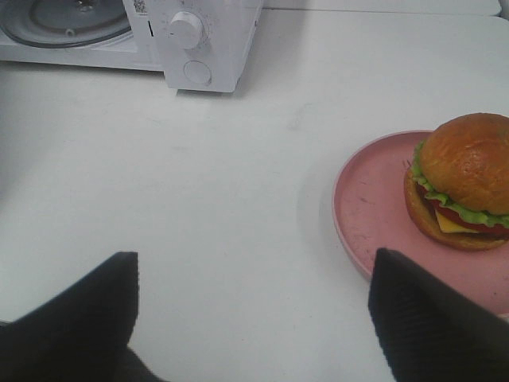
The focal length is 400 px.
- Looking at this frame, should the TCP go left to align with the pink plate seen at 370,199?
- No.
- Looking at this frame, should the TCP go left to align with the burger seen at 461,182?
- No.
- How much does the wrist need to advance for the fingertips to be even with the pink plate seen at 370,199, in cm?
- 27.3 cm from the fingertips.
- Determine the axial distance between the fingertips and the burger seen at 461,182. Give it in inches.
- About 7.4 in, forward only.
